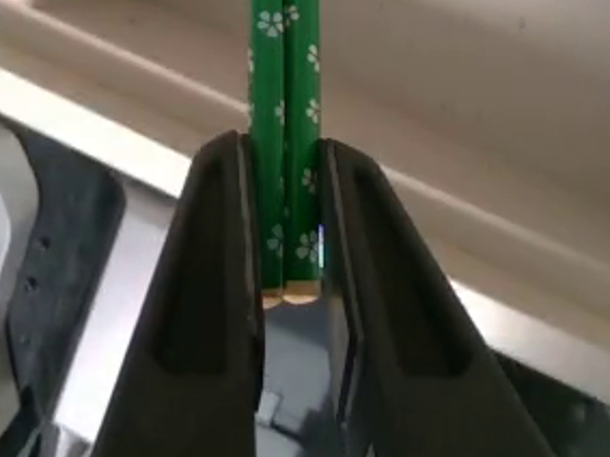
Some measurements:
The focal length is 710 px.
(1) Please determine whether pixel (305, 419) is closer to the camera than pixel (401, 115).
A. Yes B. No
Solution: A
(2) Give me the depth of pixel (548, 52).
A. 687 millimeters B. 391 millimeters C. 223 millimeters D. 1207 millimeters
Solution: B
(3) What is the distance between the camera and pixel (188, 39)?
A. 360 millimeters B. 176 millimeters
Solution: A
